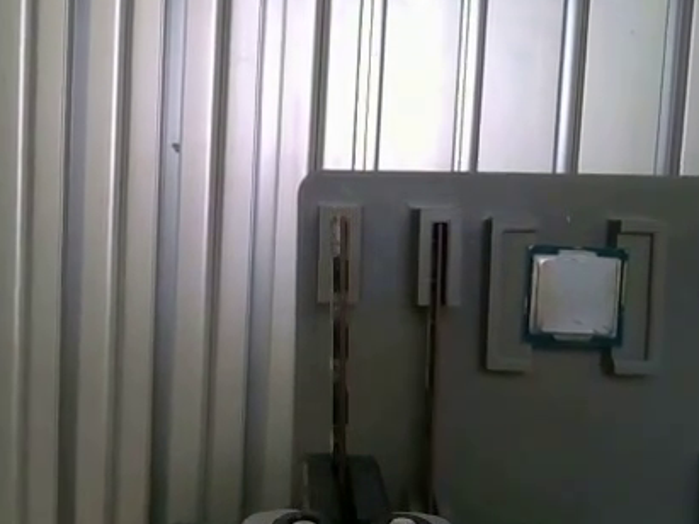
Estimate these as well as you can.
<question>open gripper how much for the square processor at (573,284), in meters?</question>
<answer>0.035 meters</answer>
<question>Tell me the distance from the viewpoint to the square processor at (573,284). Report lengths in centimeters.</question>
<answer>24.7 centimeters</answer>
